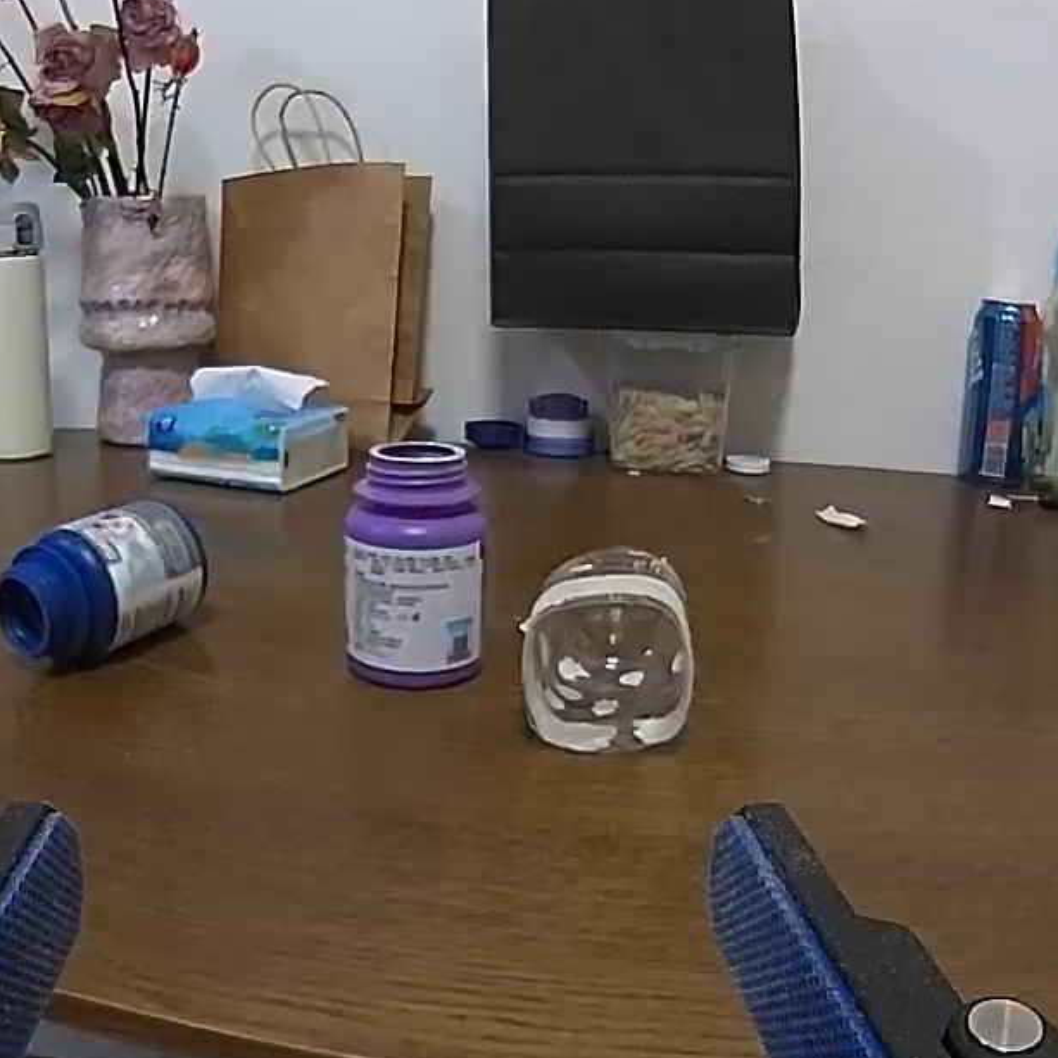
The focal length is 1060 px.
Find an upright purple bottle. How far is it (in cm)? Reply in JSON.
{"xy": [415, 568], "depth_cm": 44.6}
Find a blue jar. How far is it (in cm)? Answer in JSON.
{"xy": [104, 589], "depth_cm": 46.9}
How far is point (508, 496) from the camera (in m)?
0.808
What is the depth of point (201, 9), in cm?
97.3
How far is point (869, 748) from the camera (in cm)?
39.1
